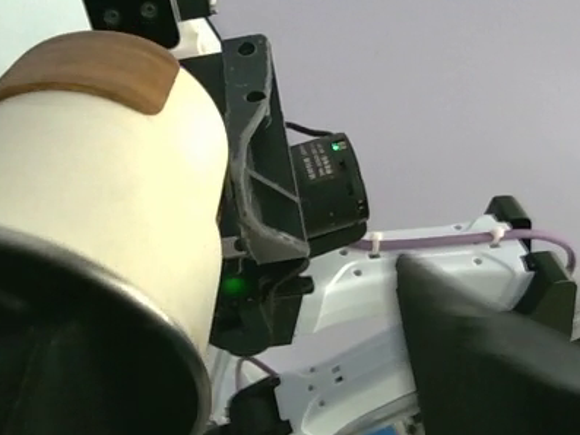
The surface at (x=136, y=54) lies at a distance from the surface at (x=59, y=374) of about 7.7 cm.
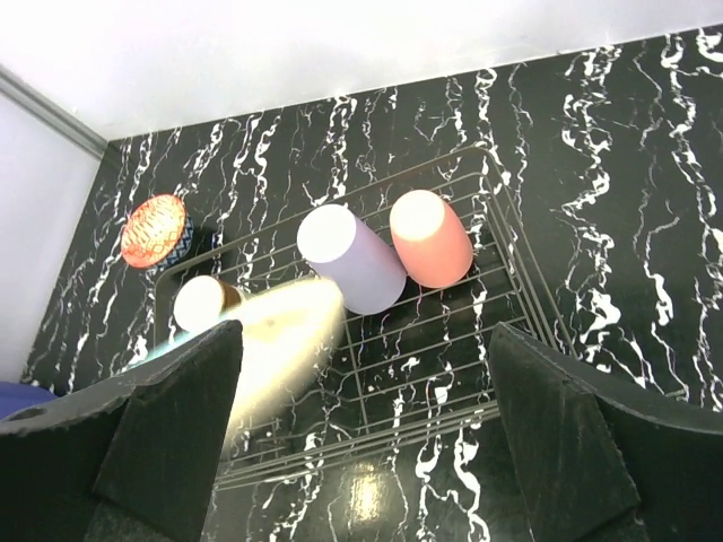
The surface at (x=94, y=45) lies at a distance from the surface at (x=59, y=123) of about 21.9 cm.
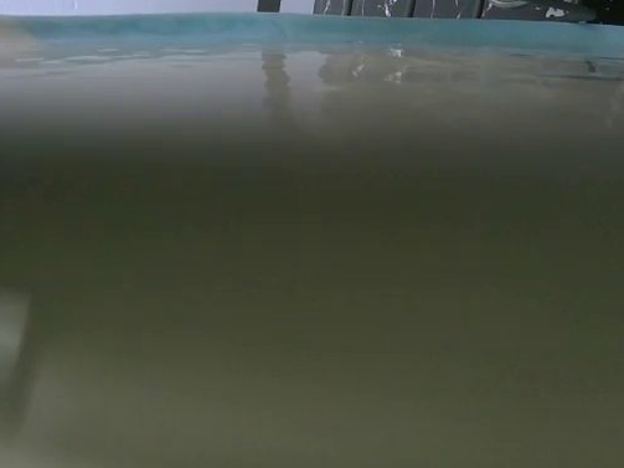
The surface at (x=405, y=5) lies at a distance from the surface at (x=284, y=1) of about 26.7 cm.
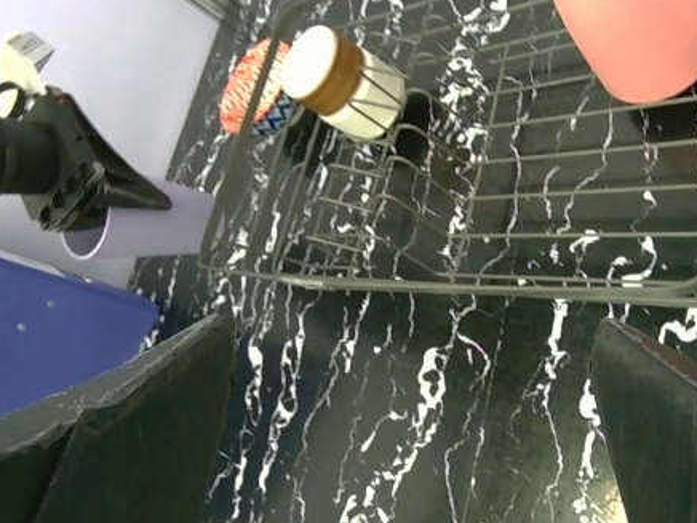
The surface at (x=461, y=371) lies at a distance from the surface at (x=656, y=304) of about 14.9 cm.
